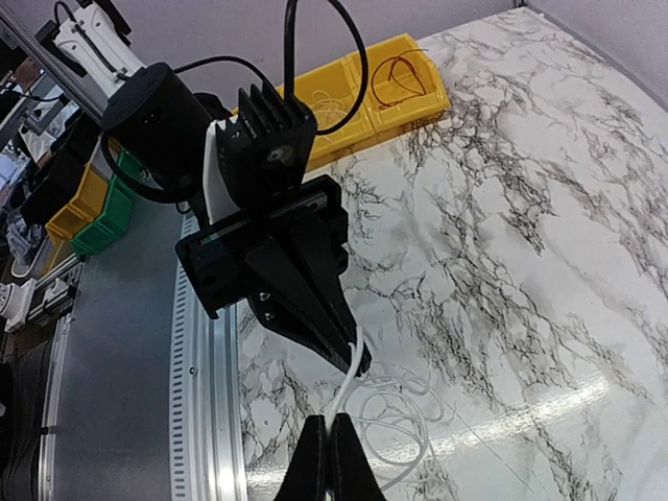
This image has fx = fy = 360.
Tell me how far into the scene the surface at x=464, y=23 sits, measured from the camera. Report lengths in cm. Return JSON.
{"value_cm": 69.7}

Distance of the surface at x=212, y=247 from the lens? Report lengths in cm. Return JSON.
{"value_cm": 17.9}

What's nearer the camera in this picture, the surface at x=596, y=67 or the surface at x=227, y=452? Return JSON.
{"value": "surface at x=227, y=452"}

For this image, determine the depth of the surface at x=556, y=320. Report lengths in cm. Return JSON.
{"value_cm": 30.2}

